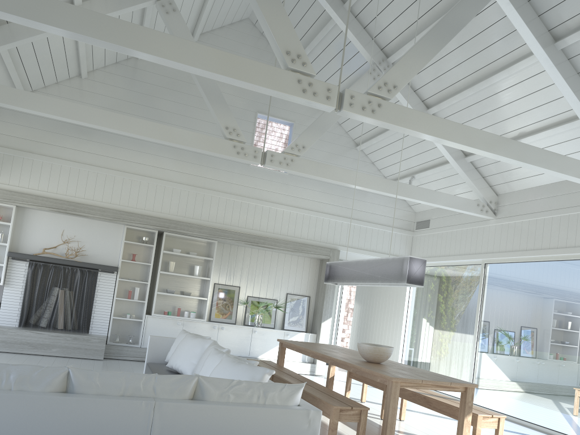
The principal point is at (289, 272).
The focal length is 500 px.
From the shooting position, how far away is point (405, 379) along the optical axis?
13.9ft

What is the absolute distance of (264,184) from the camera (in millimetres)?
9152

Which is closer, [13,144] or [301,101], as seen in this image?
[301,101]

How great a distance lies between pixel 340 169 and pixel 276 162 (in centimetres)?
96

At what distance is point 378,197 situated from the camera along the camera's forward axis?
393 inches

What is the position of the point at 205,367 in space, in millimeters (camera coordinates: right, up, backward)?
(-811, -916, -4812)

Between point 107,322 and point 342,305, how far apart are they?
6.56m

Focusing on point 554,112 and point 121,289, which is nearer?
point 554,112

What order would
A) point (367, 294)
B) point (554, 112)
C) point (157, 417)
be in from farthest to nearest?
point (367, 294) > point (554, 112) > point (157, 417)

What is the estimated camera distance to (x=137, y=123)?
20.3 feet

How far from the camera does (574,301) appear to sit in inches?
260

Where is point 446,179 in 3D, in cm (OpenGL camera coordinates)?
(275, 162, -877)

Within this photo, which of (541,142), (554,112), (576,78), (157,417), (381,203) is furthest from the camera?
(381,203)

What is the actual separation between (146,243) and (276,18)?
5.08 metres

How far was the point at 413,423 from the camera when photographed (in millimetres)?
6185

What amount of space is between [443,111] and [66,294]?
675 cm

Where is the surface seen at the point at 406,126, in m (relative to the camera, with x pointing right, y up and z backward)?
(1.12, 1.41, -4.82)

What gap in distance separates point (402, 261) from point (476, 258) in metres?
4.04

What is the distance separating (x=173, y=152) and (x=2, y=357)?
414cm

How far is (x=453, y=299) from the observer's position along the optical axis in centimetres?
893

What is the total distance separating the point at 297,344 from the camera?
255 inches

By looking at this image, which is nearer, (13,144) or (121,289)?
(13,144)

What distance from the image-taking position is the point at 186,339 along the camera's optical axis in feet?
20.3
